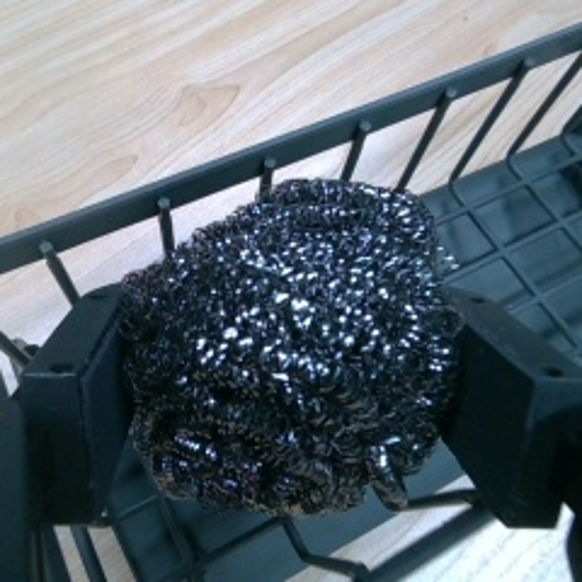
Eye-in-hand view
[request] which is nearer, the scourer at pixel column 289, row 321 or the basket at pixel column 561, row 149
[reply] the scourer
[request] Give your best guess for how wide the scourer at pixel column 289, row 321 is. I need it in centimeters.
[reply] roughly 5.1 cm
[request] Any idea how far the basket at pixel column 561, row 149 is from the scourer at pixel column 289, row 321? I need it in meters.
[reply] roughly 0.189 m
